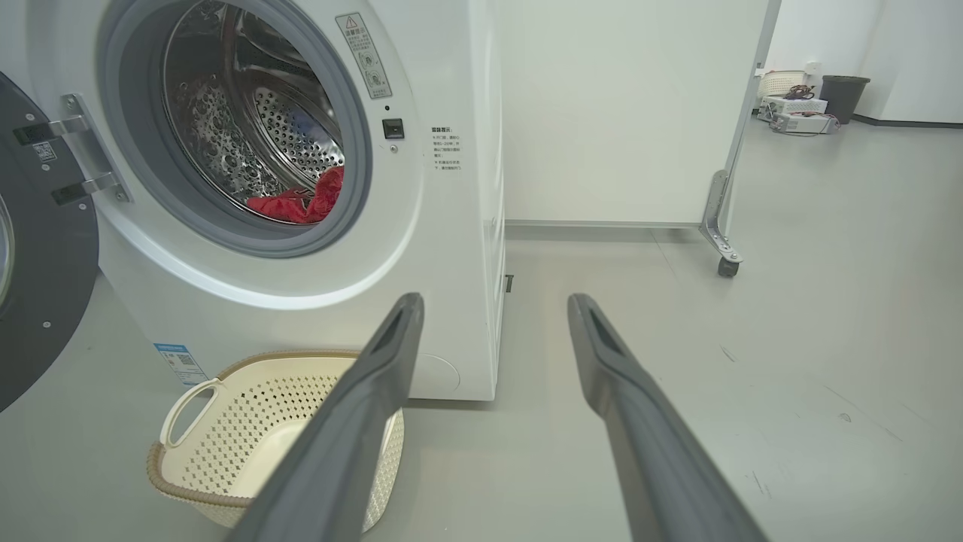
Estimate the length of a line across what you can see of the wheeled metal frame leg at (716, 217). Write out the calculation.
True size: about 25.7 cm
Edges: (711, 183), (726, 276)
Apparent size = sqrt((726 - 711)^2 + (276 - 183)^2) = 94 px
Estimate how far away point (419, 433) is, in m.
0.599
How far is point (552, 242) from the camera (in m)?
1.152
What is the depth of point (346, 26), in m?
0.349
